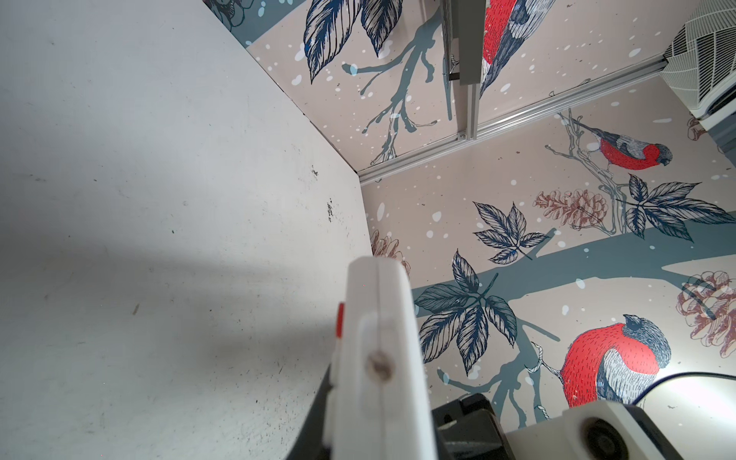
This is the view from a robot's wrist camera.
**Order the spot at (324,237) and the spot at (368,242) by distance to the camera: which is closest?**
spot at (324,237)

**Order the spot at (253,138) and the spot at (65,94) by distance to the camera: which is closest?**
spot at (65,94)

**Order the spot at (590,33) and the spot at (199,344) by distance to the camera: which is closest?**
spot at (199,344)

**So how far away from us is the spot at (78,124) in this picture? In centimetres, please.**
20.6

